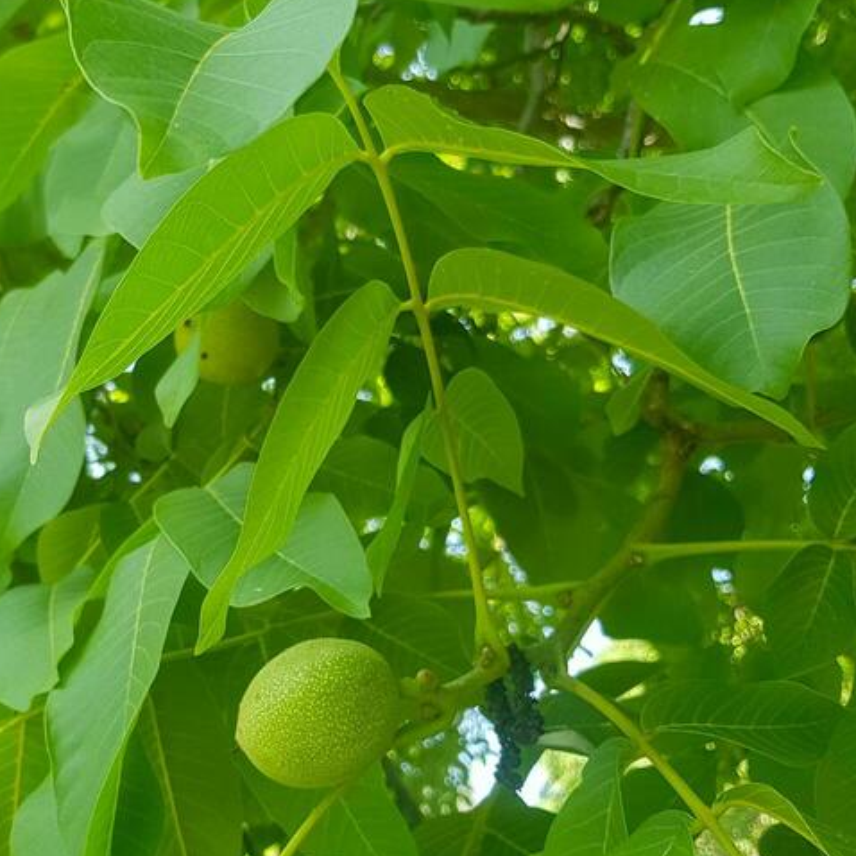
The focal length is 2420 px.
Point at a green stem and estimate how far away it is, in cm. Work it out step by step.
Position in the image: (437, 373)
Edge pixels: (335, 61), (502, 668)
Span in pixels = sqrt((502 - 335)^2 + (668 - 61)^2) = 630 px
True span: about 16.5 cm
Depth = focal length * true span / span in pixels = 2420 * 16.5 / 630 = 63.4 cm
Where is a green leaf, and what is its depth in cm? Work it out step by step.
Position in the image: (643, 176)
Edge pixels: (371, 115), (815, 187)
Span in pixels = sqrt((815 - 371)^2 + (187 - 115)^2) = 450 px
True span: about 10.6 cm
Depth = focal length * true span / span in pixels = 2420 * 10.6 / 450 = 57.0 cm
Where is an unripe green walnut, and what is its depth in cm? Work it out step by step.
Position in the image: (319, 713)
Edge pixels: (242, 749), (393, 676)
Span in pixels = sqrt((393 - 242)^2 + (749 - 676)^2) = 168 px
True span: about 4.4 cm
Depth = focal length * true span / span in pixels = 2420 * 4.4 / 168 = 63.4 cm
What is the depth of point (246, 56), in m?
0.538
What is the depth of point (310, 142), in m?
0.550
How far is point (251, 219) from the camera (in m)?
0.540
